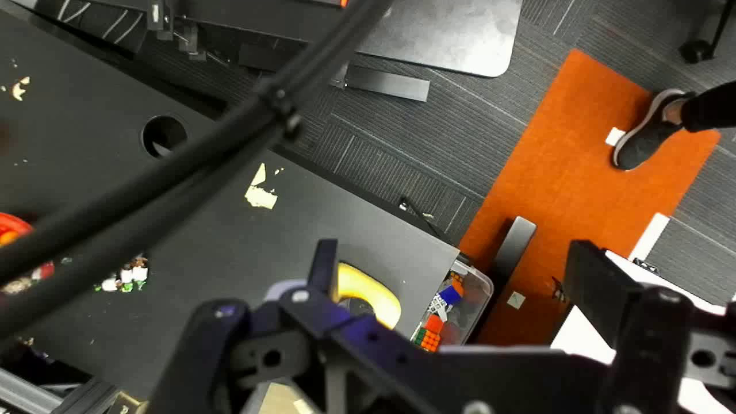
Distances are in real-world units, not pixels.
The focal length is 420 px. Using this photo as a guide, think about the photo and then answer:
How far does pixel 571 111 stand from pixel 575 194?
30.7cm

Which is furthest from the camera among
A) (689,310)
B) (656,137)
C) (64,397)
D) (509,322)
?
(509,322)

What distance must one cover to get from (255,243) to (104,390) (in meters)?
0.407

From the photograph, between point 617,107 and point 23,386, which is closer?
point 23,386

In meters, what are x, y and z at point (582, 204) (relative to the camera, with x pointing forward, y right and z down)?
(1.595, 0.797, -0.012)

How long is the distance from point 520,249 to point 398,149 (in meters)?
0.581

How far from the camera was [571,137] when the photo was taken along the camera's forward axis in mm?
1553

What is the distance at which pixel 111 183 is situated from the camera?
697 mm

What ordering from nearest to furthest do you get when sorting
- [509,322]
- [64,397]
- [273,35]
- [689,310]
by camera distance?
[689,310] < [273,35] < [64,397] < [509,322]

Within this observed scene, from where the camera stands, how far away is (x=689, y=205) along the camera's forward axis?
1605mm

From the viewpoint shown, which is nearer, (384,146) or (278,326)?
(278,326)

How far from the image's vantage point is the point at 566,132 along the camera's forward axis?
154.9cm

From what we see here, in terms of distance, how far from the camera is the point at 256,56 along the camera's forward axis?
1370mm

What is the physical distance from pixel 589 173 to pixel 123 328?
60.64 inches

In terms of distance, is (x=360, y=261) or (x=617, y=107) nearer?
(x=360, y=261)

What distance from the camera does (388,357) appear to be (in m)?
0.085

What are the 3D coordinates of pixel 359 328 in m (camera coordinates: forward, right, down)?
(0.094, -0.003, 0.027)

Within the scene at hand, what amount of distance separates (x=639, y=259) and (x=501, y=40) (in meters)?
1.493

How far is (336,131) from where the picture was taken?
1.526 metres

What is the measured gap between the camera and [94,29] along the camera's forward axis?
1.454 meters

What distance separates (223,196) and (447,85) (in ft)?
3.396

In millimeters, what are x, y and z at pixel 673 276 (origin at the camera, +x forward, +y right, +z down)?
(1650, 1181, 269)

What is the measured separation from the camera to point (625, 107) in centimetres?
153.8
